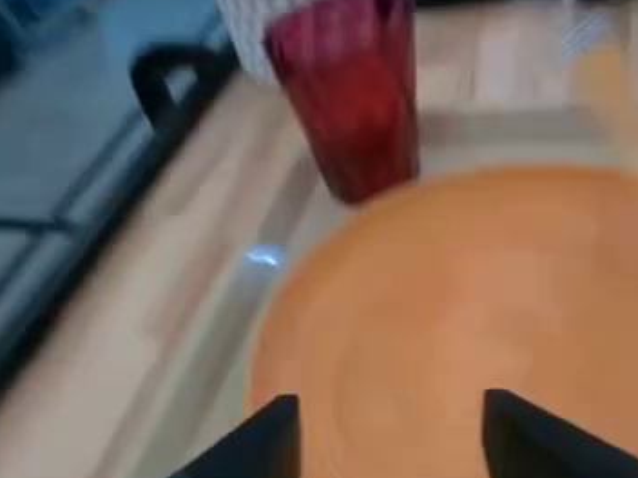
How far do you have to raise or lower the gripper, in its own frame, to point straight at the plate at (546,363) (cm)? 5.9 centimeters down
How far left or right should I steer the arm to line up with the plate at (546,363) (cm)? 8.9 centimeters to the right
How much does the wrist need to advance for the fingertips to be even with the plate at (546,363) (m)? 0.156 meters
